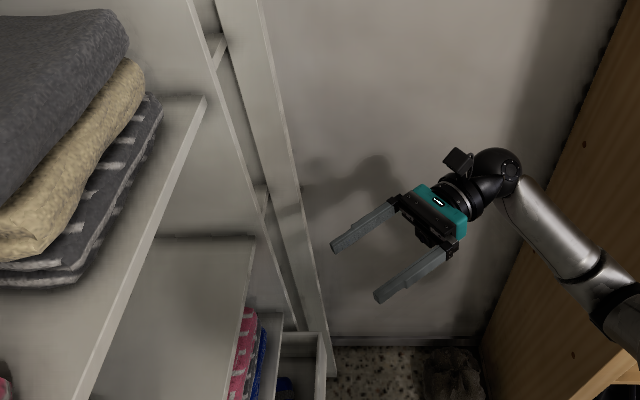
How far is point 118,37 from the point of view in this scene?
419 mm

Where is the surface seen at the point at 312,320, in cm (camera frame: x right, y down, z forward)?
(-2.3, 37.2, 125.8)

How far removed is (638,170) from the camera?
25.03 inches

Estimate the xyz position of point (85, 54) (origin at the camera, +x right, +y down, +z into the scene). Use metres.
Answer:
(-0.213, -0.132, 0.370)

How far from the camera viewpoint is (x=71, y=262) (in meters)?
0.351

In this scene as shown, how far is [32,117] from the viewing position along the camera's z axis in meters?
0.311

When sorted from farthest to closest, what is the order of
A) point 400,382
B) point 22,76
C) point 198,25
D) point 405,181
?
point 400,382 → point 405,181 → point 198,25 → point 22,76

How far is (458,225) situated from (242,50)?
401 millimetres

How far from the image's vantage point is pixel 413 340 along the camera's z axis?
5.329ft

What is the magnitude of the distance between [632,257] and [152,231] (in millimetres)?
721

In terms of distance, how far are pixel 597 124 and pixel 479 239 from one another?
479 millimetres

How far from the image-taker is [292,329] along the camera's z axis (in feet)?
3.628

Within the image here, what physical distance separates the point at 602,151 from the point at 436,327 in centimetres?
101.0

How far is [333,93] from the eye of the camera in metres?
0.822

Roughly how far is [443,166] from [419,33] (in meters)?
0.335

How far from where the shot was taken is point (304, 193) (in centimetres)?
104.2

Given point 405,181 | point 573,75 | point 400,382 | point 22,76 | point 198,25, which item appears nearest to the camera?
point 22,76

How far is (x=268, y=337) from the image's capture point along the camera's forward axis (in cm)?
99.2

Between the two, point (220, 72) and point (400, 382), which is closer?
point (220, 72)

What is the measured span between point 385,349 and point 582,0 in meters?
1.380

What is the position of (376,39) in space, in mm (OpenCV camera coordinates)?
(102, -290, 735)

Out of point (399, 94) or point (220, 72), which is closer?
point (220, 72)
